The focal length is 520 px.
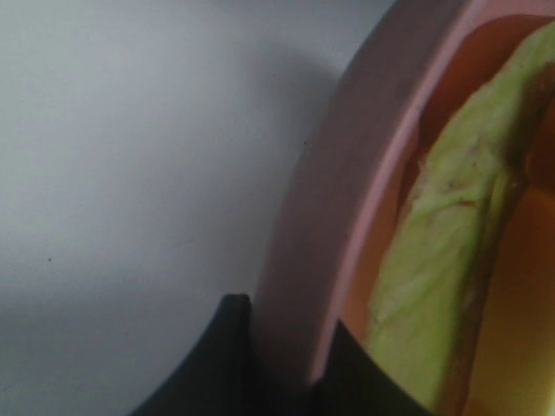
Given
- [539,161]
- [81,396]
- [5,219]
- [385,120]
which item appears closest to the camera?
[385,120]

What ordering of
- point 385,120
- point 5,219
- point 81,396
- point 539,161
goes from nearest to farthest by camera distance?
1. point 385,120
2. point 539,161
3. point 5,219
4. point 81,396

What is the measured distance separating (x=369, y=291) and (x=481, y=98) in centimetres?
4.9

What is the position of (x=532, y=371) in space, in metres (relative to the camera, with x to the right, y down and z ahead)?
(0.055, 0.036, 0.116)

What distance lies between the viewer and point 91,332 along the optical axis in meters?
0.214

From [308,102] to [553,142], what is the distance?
6.41 inches

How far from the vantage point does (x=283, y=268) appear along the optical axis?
86mm

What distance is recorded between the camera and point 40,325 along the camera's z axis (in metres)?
0.199

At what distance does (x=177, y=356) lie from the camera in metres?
0.245

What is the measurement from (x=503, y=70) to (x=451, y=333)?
0.202ft

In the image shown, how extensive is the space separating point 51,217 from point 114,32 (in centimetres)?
7.3

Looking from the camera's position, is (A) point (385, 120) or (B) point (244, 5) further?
(B) point (244, 5)

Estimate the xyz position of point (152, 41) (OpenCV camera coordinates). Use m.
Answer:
(-0.049, -0.066, 0.204)

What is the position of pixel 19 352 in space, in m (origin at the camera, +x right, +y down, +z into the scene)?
(-0.097, 0.054, 0.197)

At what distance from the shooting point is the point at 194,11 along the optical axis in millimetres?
212

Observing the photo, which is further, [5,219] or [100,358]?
[100,358]

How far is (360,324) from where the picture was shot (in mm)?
122

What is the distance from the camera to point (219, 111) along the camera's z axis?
230 mm

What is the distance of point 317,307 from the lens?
0.265 feet

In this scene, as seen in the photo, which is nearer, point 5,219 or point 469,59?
point 469,59

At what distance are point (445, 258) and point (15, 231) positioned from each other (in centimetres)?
14.7

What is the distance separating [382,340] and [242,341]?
4.2 centimetres

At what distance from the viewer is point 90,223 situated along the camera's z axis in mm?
203
